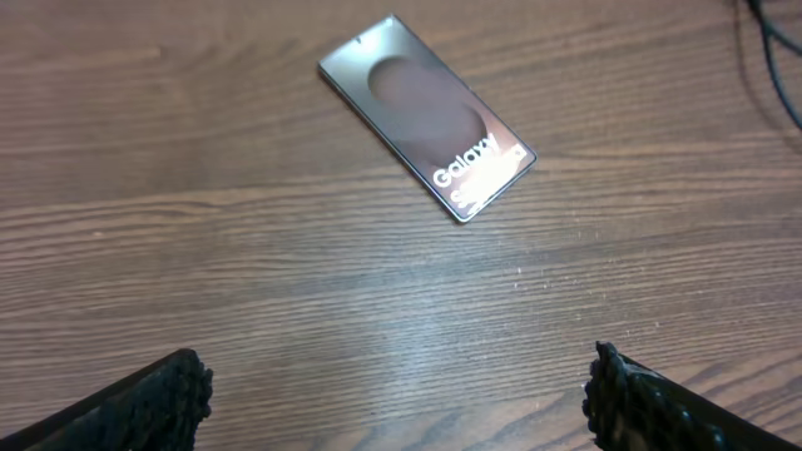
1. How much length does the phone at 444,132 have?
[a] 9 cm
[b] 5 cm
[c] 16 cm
c
